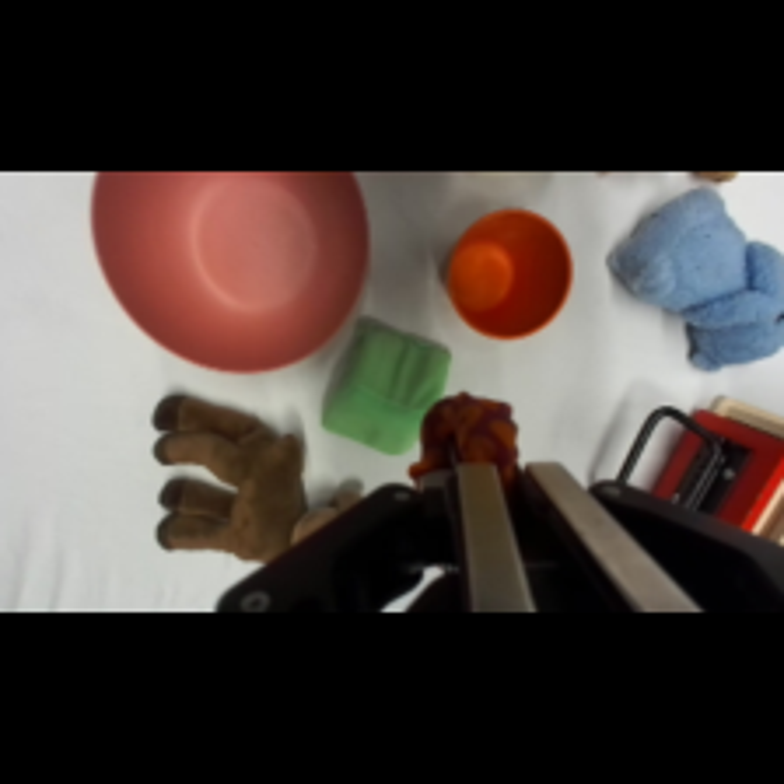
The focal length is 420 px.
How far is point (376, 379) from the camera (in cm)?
31.9
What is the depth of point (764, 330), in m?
0.312
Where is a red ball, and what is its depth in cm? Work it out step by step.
Pixel: (463, 425)
Edges: (420, 434), (514, 441)
Span in the image = √((514 − 420)² + (441 − 434)²) = 94 px
Actual span ≈ 3.2 cm
Distance from the camera = focal length × actual span / span in the image = 420 × 3.2 / 94 = 14.3 cm
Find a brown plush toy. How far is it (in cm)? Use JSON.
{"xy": [229, 481], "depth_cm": 32.3}
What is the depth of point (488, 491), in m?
0.103
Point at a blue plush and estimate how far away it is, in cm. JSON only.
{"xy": [708, 271], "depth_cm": 30.0}
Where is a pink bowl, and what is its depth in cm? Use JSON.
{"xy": [229, 264], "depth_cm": 33.1}
